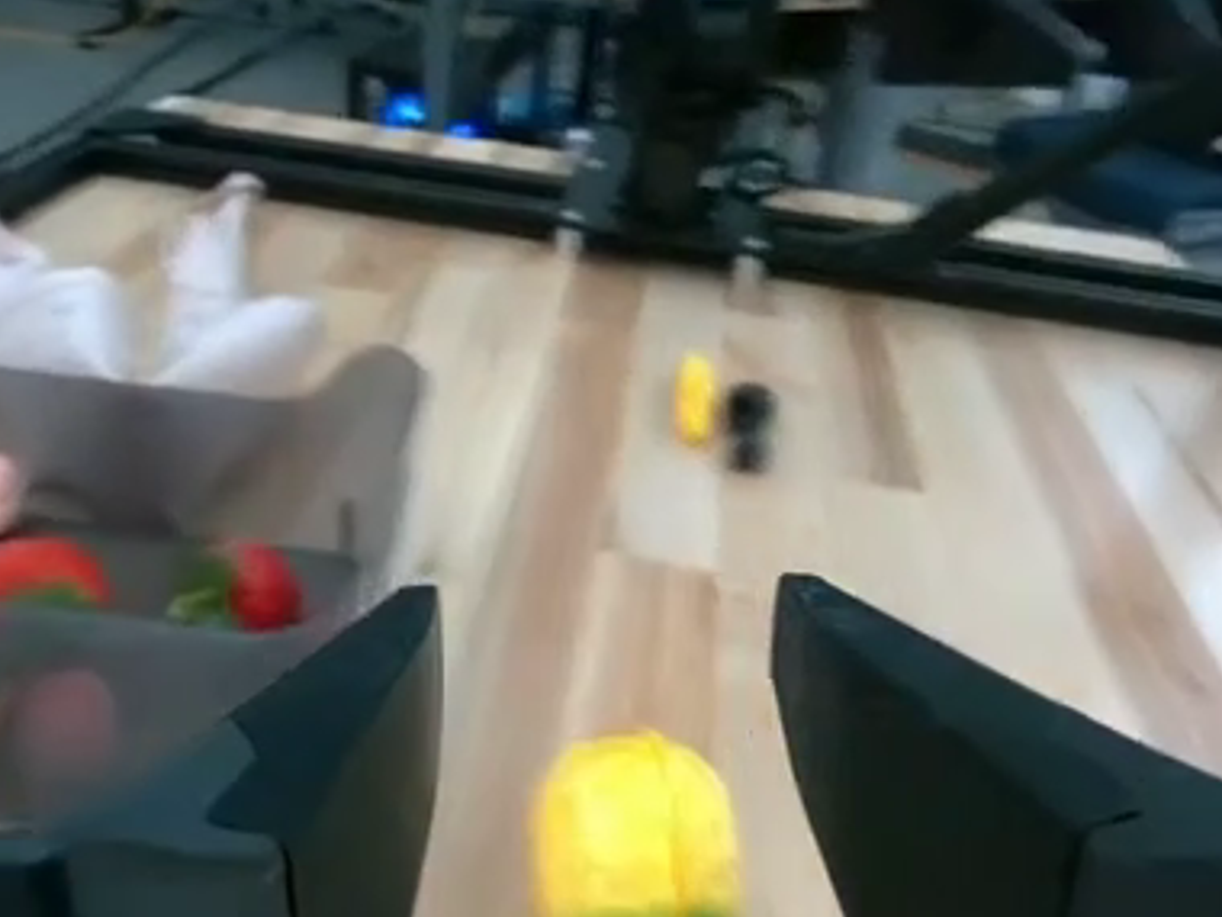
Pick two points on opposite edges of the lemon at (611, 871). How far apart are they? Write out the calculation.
Actual size ≈ 4.6 cm
Edges: (535, 871), (738, 871)
Apparent size = 738 − 535 = 203 px
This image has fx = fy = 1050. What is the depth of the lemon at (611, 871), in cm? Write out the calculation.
Depth = focal length × actual size / apparent size = 1050 × 4.6 / 203 = 23.8 cm
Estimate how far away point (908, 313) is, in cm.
60.0
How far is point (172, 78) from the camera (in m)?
3.74
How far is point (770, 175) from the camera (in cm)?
65.0
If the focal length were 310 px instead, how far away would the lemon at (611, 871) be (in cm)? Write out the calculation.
Depth = focal length × actual size / apparent size = 310 × 4.6 / 203 = 7.0 cm
